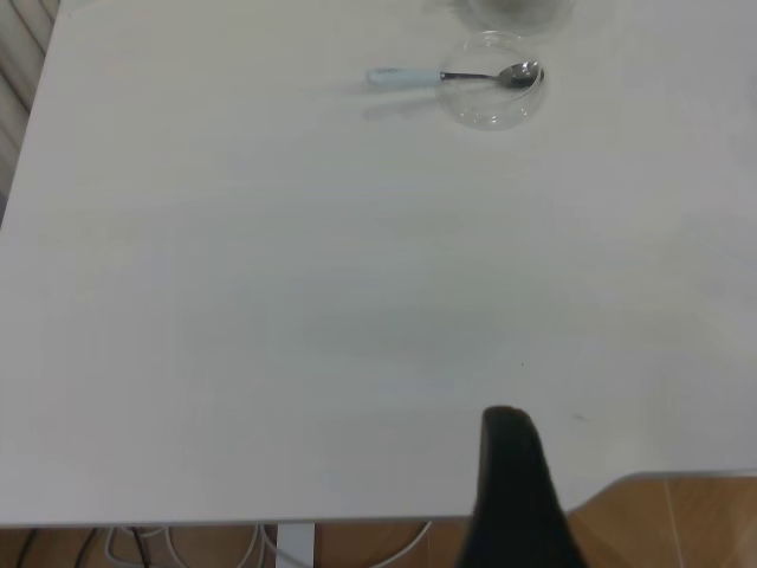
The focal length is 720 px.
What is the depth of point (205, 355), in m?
0.492
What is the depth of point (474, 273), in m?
0.510
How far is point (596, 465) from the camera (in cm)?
45.0
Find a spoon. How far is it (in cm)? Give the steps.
Position in the image: (518, 76)
Edge pixels: (367, 75), (543, 75)
Span in the image = 543 - 367 = 176 px
Physical span ≈ 14.1 cm
Depth = focal length × physical span / span in the image = 720 × 14.1 / 176 = 57.7 cm
